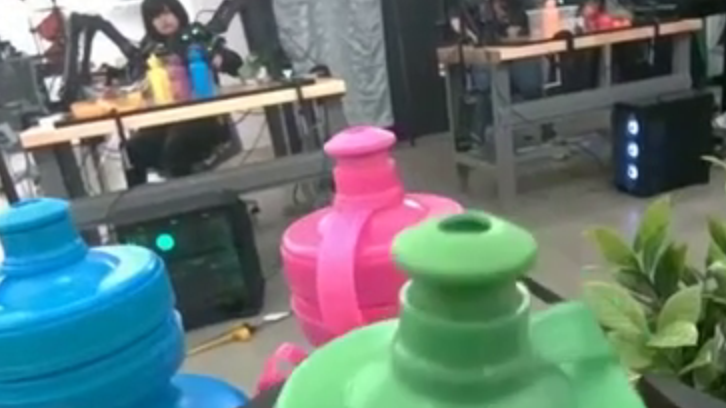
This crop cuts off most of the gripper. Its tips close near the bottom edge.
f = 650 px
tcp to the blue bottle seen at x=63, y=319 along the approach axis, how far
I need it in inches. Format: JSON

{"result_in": 1.1}

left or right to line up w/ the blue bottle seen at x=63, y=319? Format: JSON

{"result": "left"}

